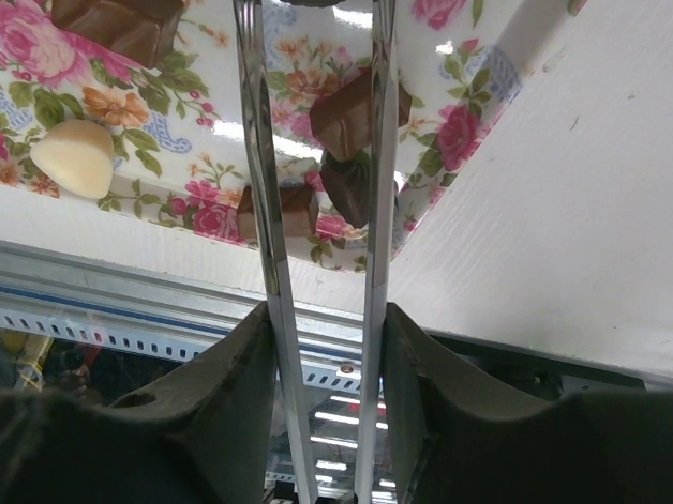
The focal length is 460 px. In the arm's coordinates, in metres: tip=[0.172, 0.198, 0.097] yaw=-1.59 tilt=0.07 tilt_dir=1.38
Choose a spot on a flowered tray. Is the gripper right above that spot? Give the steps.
Flowered tray: pixel (6, 75)
Where the gripper would land: (339, 189)
Error right in the image ≈ -0.131 m
Error up in the image ≈ 0.034 m
Image right, in the arm's axes = (cos(yaw), sin(yaw)) = (cos(-1.59), sin(-1.59)) = (-0.019, -1.000)
Image up, in the arm's axes = (-sin(yaw), cos(yaw)) = (1.000, -0.019)
Move = error right * image right + error up * image up = -0.131 * (-0.019, -1.000) + 0.034 * (1.000, -0.019) = (0.036, 0.130) m
Goal = tip + move = (0.172, 0.198) + (0.036, 0.130) = (0.208, 0.328) m
Distance to move = sqrt(0.036^2 + 0.130^2) = 0.135 m
Lined up (within 0.02 m)? 0.135 >= 0.02, so no
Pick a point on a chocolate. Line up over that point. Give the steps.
Chocolate: pixel (126, 19)
Where the gripper would land: (339, 189)
Error right in the image ≈ -0.067 m
Error up in the image ≈ 0.063 m
Image right, in the arm's axes = (cos(yaw), sin(yaw)) = (cos(-1.59), sin(-1.59)) = (-0.019, -1.000)
Image up, in the arm's axes = (-sin(yaw), cos(yaw)) = (1.000, -0.019)
Move = error right * image right + error up * image up = -0.067 * (-0.019, -1.000) + 0.063 * (1.000, -0.019) = (0.064, 0.066) m
Goal = tip + move = (0.172, 0.198) + (0.064, 0.066) = (0.236, 0.264) m
Distance to move = sqrt(0.064^2 + 0.066^2) = 0.092 m
Lined up before moving (within 0.02 m)? 0.092 >= 0.02, so no
